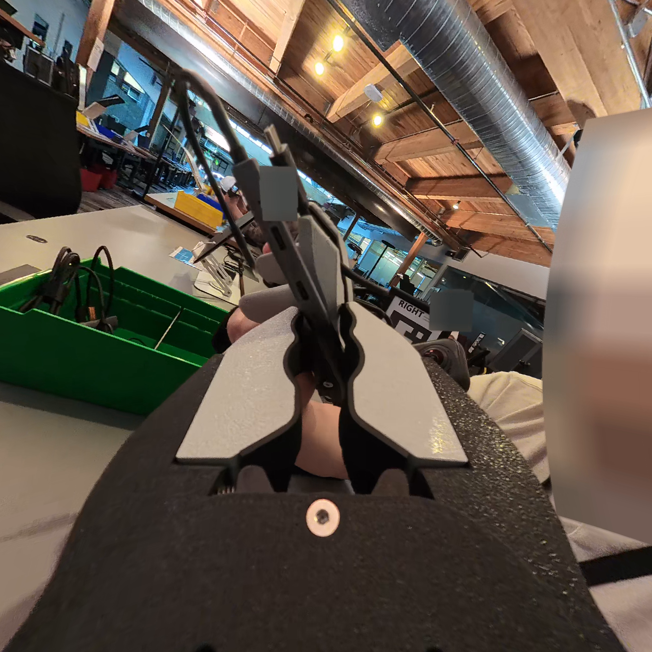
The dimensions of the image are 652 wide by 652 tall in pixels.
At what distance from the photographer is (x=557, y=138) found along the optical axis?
2875 mm

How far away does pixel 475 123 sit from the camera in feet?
8.041

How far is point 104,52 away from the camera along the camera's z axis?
473.9cm

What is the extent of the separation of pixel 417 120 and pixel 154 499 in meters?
5.643

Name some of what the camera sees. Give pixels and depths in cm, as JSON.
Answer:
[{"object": "green plastic bin", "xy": [63, 356], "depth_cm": 29.1}, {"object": "slim dark-grey metal hub", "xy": [282, 243], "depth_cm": 9.8}, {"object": "tabletop", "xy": [46, 458], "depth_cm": 25.4}]

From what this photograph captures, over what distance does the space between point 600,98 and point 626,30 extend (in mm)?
344

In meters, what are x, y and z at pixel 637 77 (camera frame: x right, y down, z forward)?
(2.172, -1.731, 1.909)

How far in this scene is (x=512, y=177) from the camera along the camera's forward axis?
9.403ft

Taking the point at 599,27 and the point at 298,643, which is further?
the point at 599,27

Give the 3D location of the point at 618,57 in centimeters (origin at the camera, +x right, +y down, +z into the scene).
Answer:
(200.8, -184.3, 187.6)

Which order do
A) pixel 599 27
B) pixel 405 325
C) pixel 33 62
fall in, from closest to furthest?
1. pixel 405 325
2. pixel 599 27
3. pixel 33 62

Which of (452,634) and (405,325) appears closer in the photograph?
(452,634)

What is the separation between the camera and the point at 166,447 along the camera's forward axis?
6.5 cm

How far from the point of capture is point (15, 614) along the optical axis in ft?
0.571

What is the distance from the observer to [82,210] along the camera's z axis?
2.974 meters

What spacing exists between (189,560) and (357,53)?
17.480 feet

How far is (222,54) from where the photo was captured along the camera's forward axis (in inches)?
174.82

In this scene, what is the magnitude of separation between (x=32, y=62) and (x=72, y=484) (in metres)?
5.418
